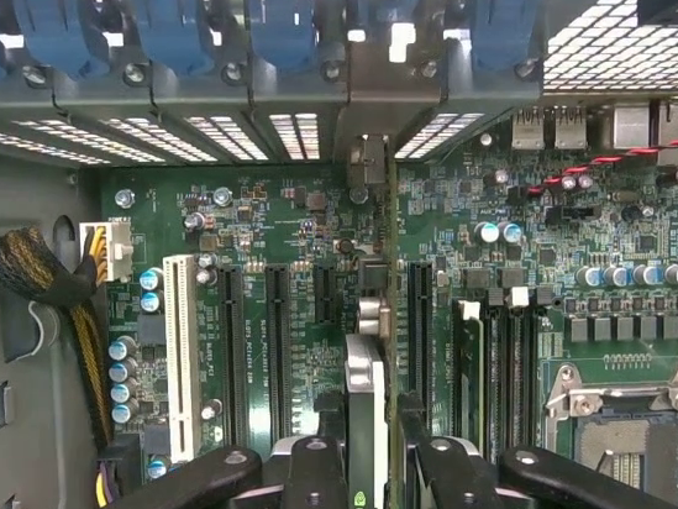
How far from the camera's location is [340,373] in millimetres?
213

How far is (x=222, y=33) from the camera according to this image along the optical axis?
94 millimetres

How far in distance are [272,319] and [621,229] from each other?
0.16 meters

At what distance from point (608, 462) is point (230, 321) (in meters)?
0.18

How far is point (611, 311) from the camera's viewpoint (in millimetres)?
214

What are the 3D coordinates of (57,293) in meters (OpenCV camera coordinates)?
(-0.085, 0.012, 0.147)

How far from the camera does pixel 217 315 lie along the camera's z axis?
0.685 feet

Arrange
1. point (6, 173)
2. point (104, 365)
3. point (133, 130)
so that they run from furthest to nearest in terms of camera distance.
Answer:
1. point (104, 365)
2. point (6, 173)
3. point (133, 130)

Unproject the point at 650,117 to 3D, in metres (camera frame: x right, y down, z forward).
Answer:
(0.121, -0.053, 0.186)

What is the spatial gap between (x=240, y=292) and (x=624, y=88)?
0.17 m

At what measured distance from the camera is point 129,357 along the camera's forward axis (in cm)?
20.9

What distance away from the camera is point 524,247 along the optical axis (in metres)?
0.21

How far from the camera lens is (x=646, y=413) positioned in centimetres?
21.6

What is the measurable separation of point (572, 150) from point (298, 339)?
14.4 cm

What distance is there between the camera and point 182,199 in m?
0.21

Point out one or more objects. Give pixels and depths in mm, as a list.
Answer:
- gpu [367,440]: 133 mm
- motherboard [283,229]: 209 mm

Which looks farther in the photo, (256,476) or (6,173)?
(6,173)

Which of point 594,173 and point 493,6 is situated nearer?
point 493,6
